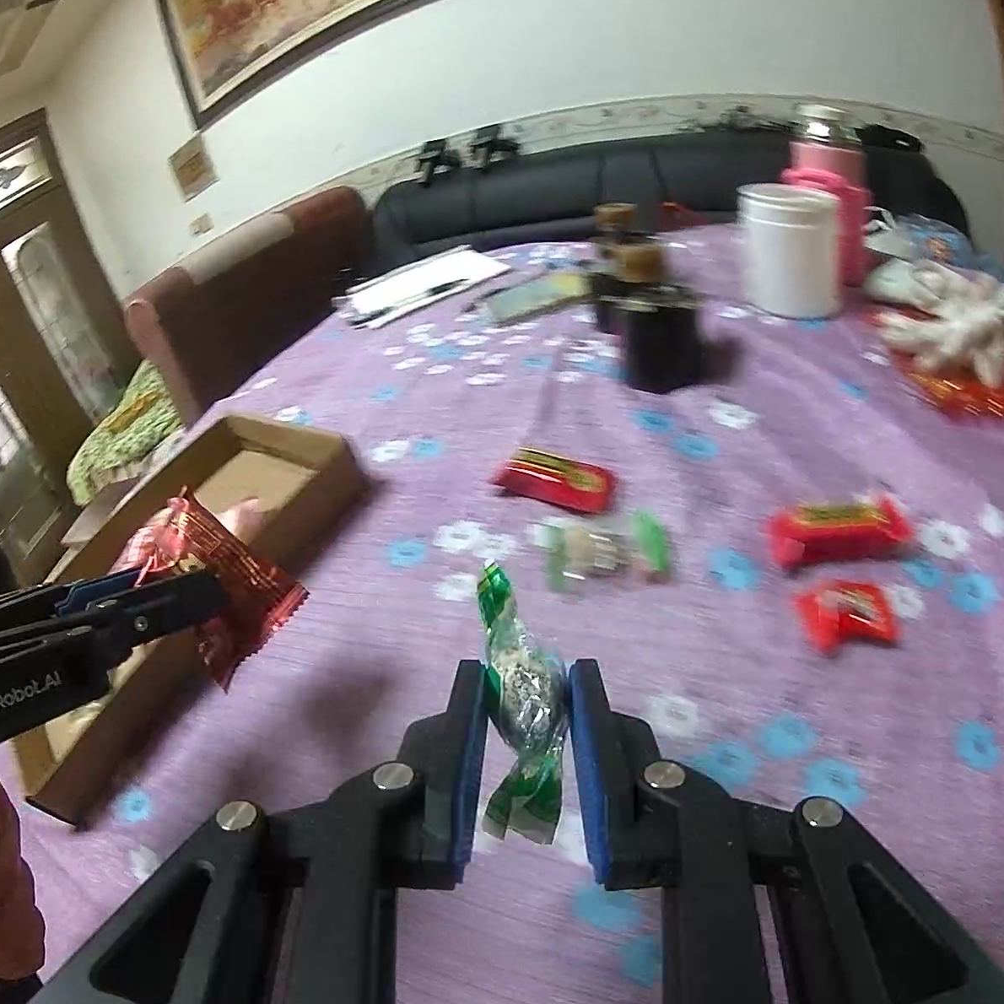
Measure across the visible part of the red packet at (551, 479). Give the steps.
True size ≈ 5.9 cm
Opposite edges: (503, 466), (611, 495)
Size in the image = √((611 - 503)² + (495 - 466)²) = 112 px
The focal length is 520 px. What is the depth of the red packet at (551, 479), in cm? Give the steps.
Distance from the camera = focal length × true size / size in the image = 520 × 5.9 / 112 = 27.4 cm
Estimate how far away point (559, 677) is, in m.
0.114
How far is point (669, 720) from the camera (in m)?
0.177
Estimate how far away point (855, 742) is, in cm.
14.9
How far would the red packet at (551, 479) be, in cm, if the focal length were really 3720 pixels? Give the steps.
Distance from the camera = focal length × true size / size in the image = 3720 × 5.9 / 112 = 196.0 cm
